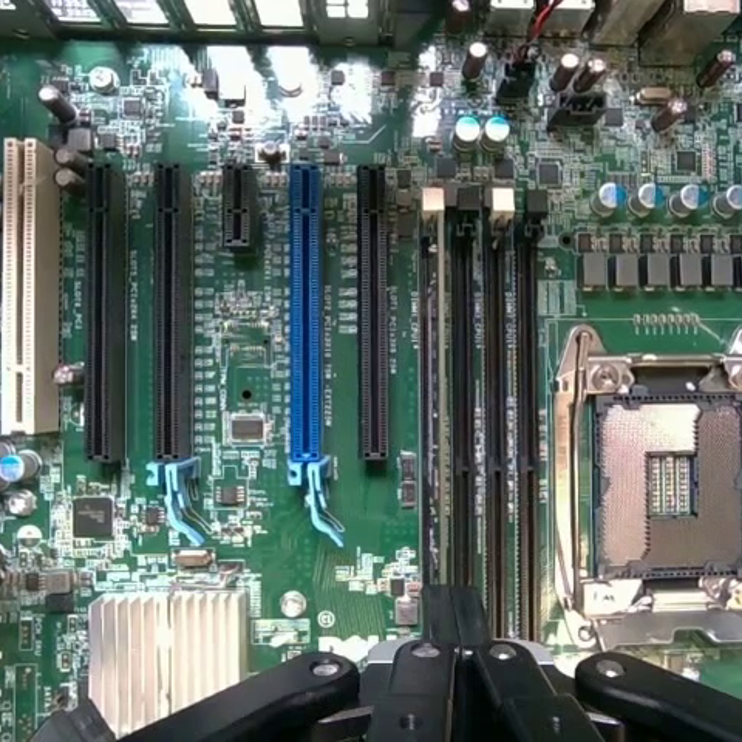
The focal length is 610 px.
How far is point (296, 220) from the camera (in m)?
0.185
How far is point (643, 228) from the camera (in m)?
0.199
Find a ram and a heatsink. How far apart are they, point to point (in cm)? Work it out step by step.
Ram: pixel (436, 388), depth ≈ 19.3 cm
Heatsink: pixel (166, 657), depth ≈ 18.2 cm
Difference in the image plane ≈ 11.5 cm
Depth difference = 19.3 - 18.2 = 1.1 cm
Straight-line distance = sqrt(difference in the image plane^2 + depth difference^2) = sqrt(11.5^2 + 1.1^2) = 11.6 cm
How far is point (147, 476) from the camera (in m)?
0.178
